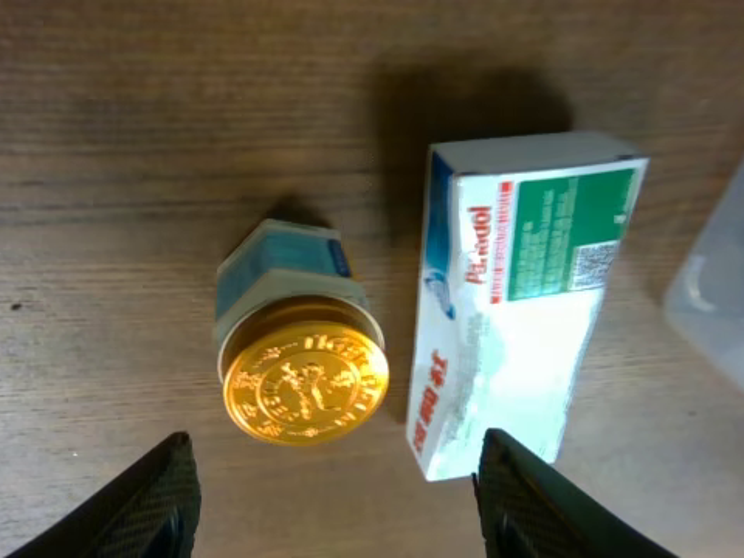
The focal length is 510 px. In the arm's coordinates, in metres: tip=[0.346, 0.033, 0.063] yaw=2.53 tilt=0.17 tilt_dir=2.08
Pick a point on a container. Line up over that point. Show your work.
Container: pixel (298, 334)
Going straight down, the gripper lands at: (323, 377)
Gap right in the picture ≈ -0.005 m
Gap up in the picture ≈ 0.012 m
Picture right, in the arm's axes = (cos(yaw), sin(yaw)) = (cos(2.53), sin(2.53)) = (-0.819, 0.574)
Picture up, in the arm's axes = (-sin(yaw), cos(yaw)) = (-0.574, -0.819)
Move = gap right · picture right + gap up · picture up = -0.005 · (-0.819, 0.574) + 0.012 · (-0.574, -0.819) = (-0.003, -0.013) m
New position = tip + move = (0.346, 0.033) + (-0.003, -0.013) = (0.343, 0.020) m
Length of the move = √((-0.003)² + (-0.013)²) = 0.013 m
Lined up before moving (within 0.02 m)? 0.013 < 0.02, so yes
